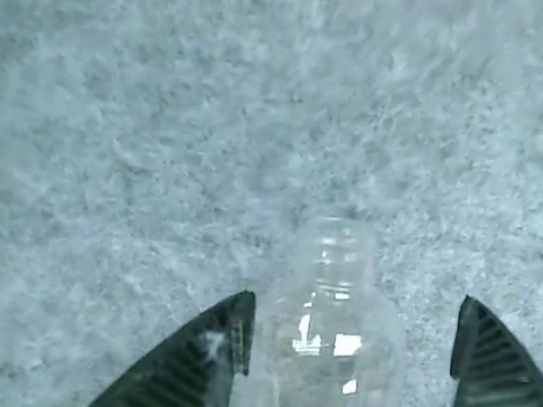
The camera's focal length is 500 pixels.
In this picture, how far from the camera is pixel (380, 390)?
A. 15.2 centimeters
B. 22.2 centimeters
A.

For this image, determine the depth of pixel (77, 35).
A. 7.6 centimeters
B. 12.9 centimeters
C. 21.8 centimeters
B.

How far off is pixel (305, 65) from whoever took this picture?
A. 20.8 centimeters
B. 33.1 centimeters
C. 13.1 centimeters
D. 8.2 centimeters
C.

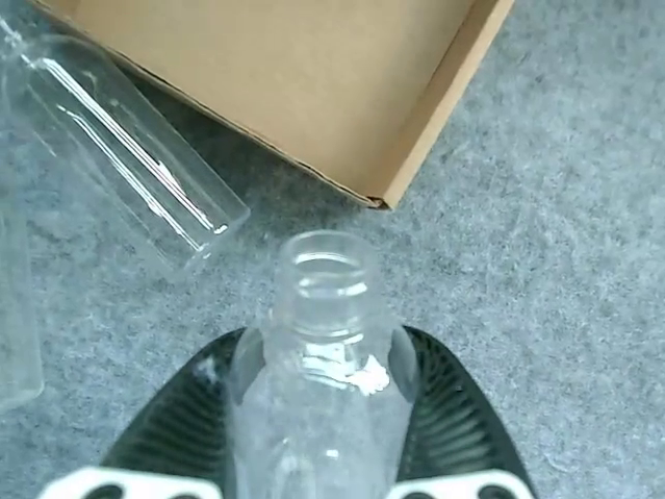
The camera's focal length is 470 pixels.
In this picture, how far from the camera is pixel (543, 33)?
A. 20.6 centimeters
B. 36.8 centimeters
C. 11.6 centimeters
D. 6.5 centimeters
A.

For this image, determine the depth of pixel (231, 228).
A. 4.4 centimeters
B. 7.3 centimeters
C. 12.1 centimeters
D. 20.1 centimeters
D.

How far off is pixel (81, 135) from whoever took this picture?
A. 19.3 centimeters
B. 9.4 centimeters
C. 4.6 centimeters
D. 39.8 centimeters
A.

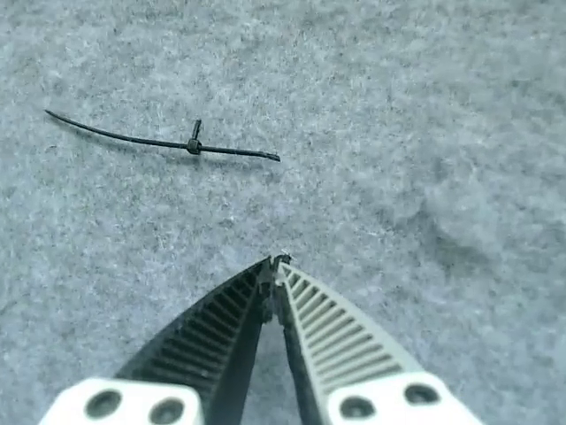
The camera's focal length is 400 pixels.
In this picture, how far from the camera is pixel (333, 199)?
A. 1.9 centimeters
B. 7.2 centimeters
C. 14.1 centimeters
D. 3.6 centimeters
C.

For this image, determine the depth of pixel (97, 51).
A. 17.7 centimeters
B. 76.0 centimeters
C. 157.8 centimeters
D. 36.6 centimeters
A.

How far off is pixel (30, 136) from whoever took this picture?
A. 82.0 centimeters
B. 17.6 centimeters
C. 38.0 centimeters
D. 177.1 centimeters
B.

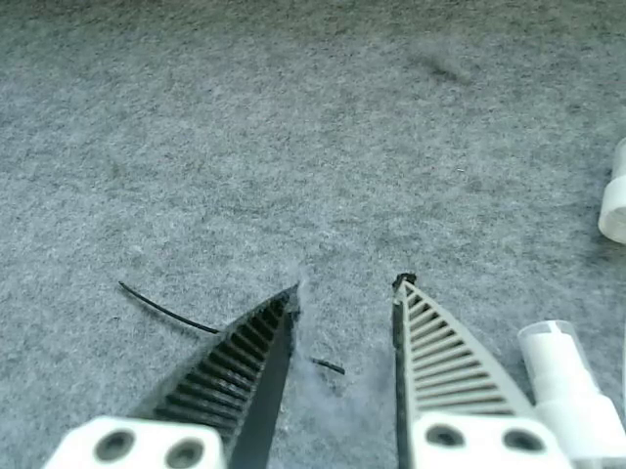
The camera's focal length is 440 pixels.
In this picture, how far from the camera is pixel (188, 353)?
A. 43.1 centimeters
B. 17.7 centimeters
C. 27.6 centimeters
B.

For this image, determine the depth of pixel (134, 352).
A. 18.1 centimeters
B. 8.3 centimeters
A.

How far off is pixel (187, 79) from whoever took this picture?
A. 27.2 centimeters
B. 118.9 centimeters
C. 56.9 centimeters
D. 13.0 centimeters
A.

